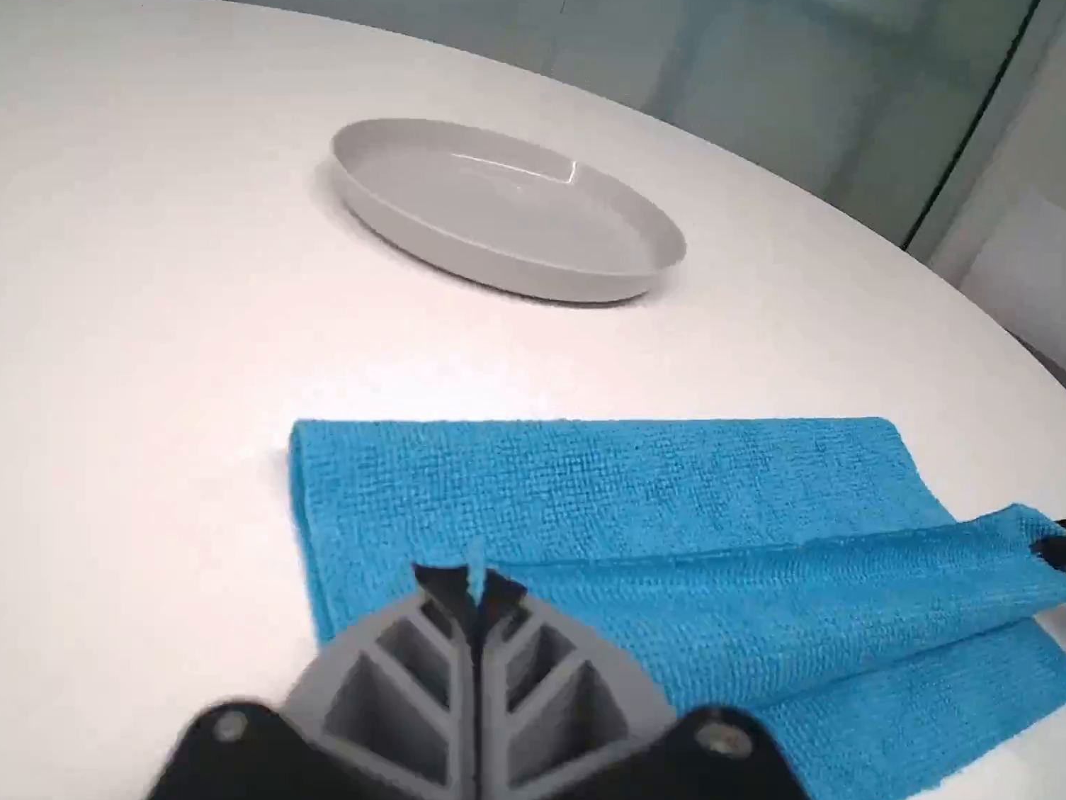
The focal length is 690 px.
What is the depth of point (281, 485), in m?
0.171
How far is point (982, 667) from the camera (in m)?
0.184
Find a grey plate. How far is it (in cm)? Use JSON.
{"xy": [492, 207], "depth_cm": 36.5}
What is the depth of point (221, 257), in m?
0.251
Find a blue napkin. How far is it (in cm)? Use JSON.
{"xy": [782, 568], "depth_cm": 18.4}
